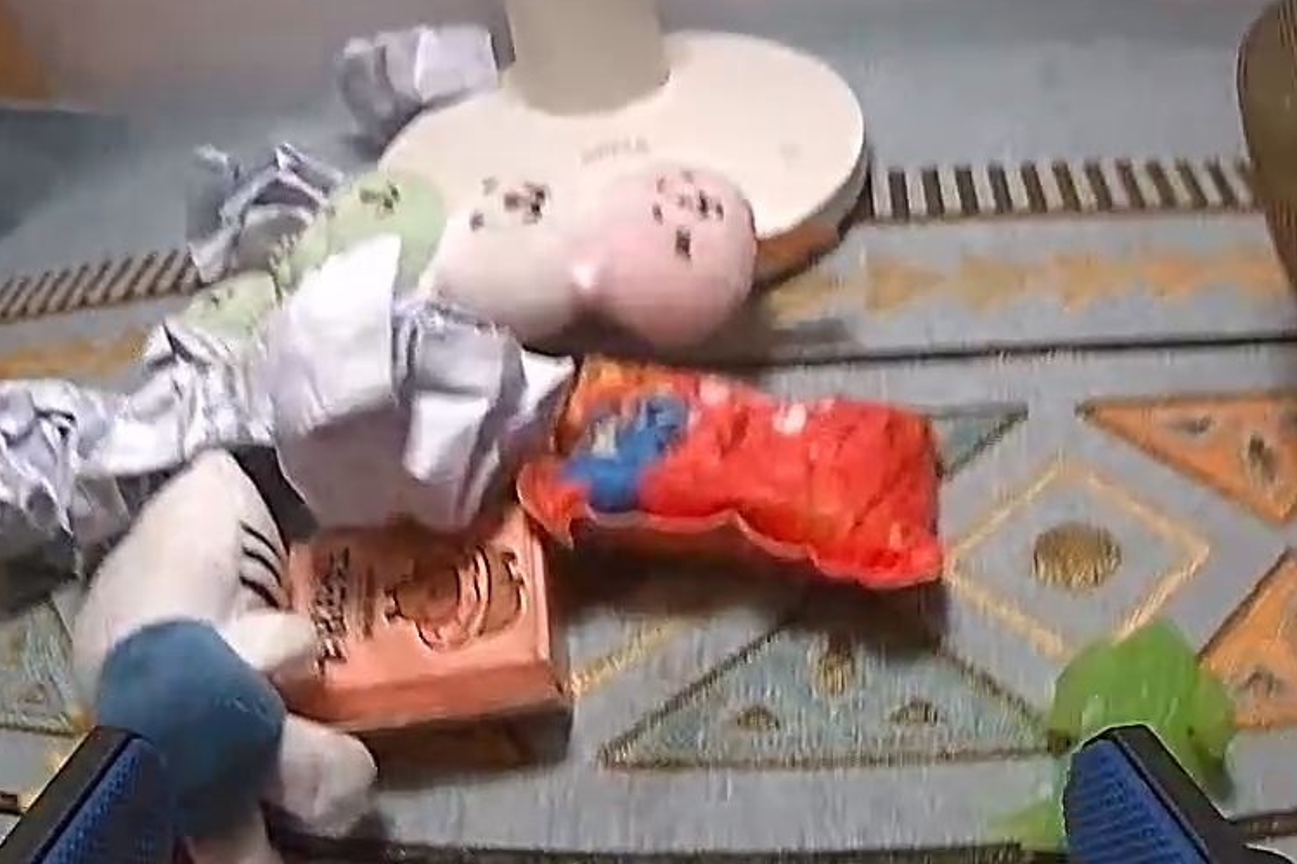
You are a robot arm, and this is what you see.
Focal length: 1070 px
Would cropping away the right half of this picture keep the green toy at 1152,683 in view? Return JSON. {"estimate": "no"}
If the robot shifts sideways to the camera's left, does it go away from or toward the orange box at 430,627? Return JSON. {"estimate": "toward"}
